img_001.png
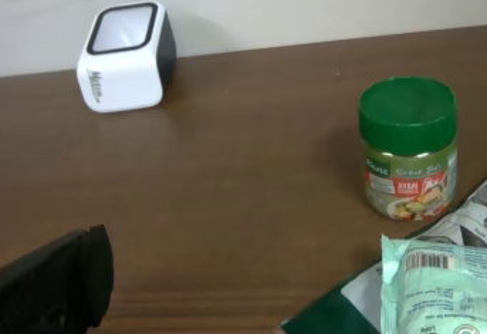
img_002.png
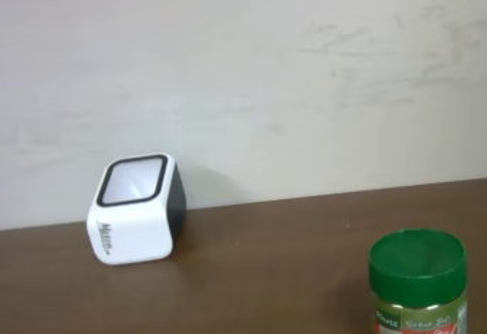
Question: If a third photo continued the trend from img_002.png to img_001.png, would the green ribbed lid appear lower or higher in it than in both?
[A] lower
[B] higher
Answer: B

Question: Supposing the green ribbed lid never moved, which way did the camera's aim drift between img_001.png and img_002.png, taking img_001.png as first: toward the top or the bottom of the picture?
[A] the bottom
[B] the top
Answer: B

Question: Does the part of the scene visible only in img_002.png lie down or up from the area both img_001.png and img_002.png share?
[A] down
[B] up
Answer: B

